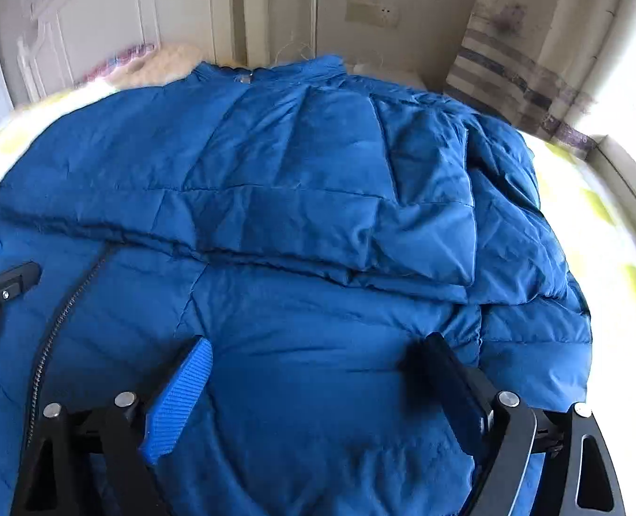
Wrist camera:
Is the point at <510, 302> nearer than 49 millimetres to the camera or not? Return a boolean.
False
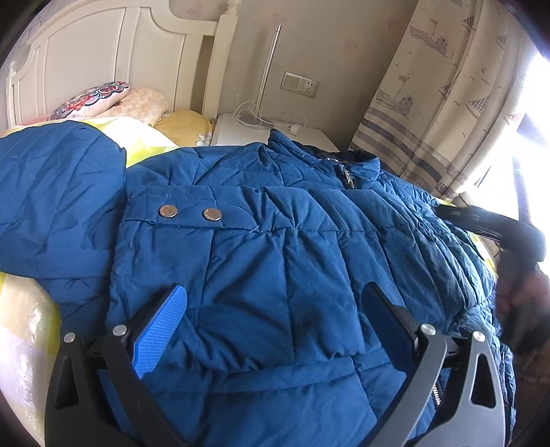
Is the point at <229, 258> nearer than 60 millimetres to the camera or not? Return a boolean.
False
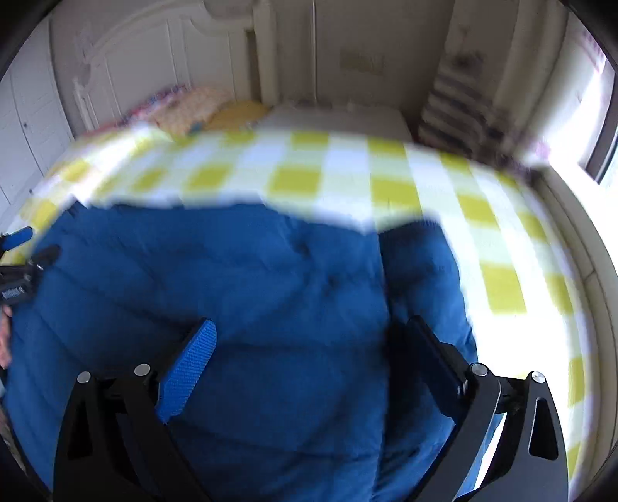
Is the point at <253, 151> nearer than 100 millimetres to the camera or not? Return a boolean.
False
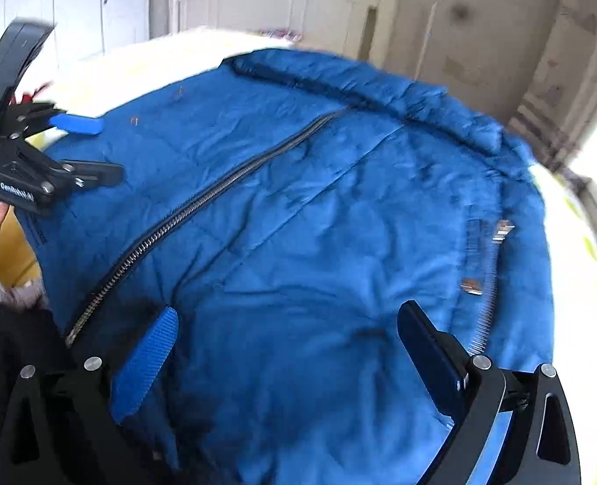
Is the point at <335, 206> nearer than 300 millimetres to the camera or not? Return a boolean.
True
